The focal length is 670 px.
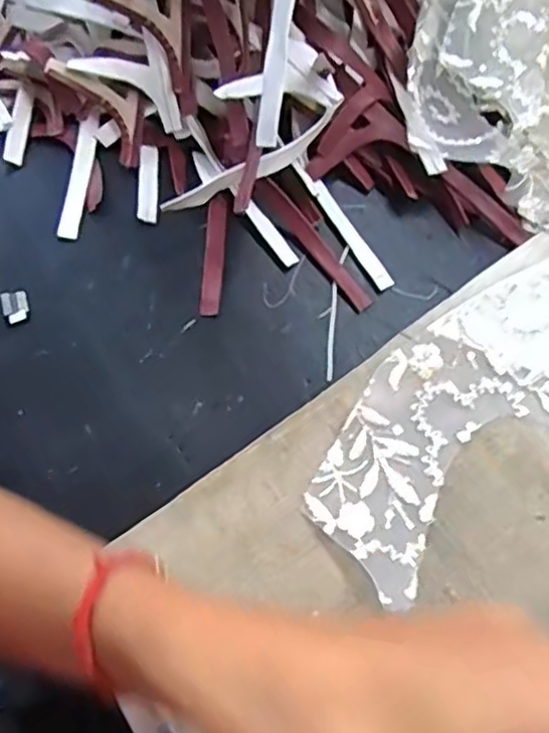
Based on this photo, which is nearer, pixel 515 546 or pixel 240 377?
pixel 515 546

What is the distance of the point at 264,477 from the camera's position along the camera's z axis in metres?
0.307

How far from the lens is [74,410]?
335mm

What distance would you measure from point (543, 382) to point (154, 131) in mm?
251

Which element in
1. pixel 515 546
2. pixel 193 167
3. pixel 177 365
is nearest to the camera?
pixel 515 546

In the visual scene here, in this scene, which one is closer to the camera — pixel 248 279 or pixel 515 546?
pixel 515 546

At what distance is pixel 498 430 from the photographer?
320 millimetres

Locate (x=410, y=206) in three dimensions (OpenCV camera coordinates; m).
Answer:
(0.080, -0.093, 0.397)

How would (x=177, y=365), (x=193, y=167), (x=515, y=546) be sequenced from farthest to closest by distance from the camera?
(x=193, y=167), (x=177, y=365), (x=515, y=546)

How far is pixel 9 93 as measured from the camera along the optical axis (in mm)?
396

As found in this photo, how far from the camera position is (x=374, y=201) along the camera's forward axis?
0.395 meters

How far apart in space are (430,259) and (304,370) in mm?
100

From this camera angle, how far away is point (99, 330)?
348 millimetres

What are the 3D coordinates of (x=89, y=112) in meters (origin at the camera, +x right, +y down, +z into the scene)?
(-0.105, -0.145, 0.381)

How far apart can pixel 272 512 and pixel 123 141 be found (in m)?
0.228

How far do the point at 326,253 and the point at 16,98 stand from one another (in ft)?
0.657

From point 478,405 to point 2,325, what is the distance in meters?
0.244

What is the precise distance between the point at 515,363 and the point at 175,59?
0.238 meters

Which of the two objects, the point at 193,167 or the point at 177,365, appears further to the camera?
the point at 193,167

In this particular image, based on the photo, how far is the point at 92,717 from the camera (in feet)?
1.316

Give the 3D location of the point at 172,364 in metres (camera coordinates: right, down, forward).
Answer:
(-0.053, -0.001, 0.348)

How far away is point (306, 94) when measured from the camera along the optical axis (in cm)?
36.6

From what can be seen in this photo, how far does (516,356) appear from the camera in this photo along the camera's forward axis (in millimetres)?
327
